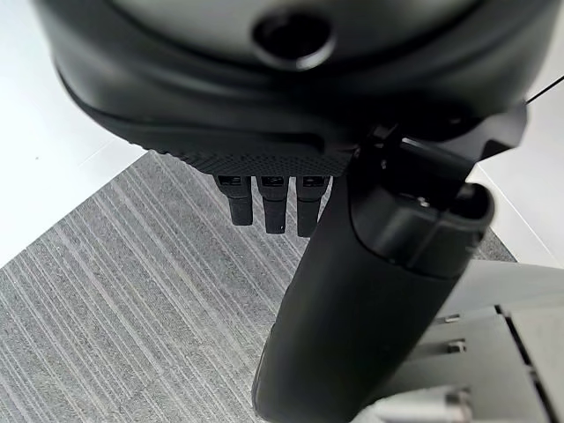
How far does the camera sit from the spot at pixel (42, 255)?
About 22.8 inches
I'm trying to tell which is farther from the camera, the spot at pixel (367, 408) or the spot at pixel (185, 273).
The spot at pixel (185, 273)
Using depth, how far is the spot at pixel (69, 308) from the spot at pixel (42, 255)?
About 5.2 inches
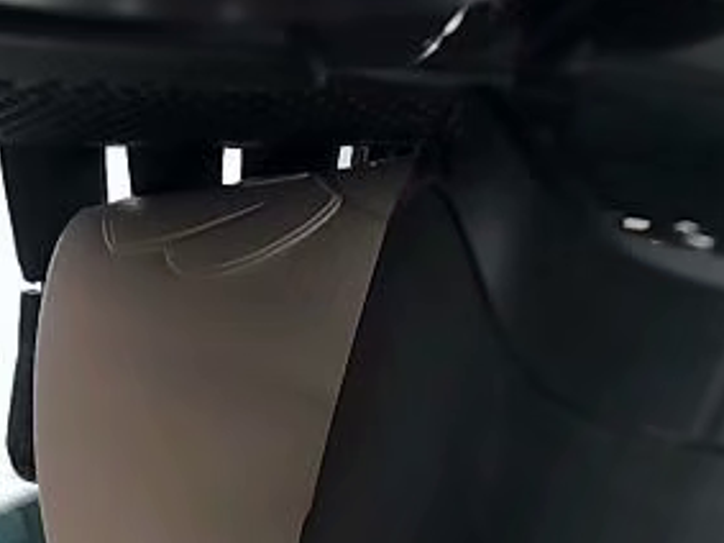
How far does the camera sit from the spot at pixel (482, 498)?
About 2.8 inches
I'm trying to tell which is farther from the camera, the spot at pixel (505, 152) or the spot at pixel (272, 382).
The spot at pixel (272, 382)
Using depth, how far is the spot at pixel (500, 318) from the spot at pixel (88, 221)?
About 2.5 inches
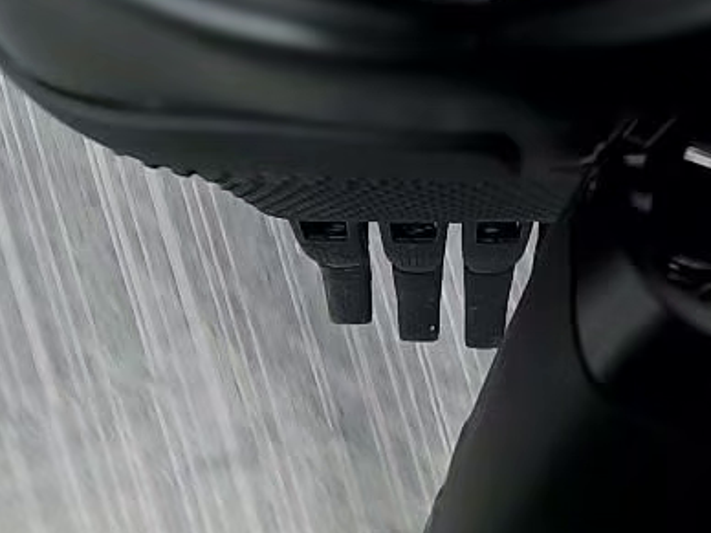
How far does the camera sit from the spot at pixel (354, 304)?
About 6.0 inches
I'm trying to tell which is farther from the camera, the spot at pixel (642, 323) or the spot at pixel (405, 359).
The spot at pixel (405, 359)
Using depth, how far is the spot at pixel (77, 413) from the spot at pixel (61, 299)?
About 4.6 inches
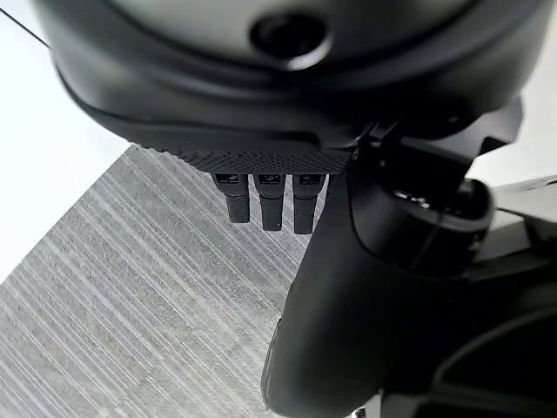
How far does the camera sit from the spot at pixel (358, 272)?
About 2.8 inches
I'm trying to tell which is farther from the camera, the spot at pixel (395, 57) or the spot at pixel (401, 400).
The spot at pixel (401, 400)
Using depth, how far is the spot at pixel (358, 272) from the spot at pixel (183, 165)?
About 23.8 inches
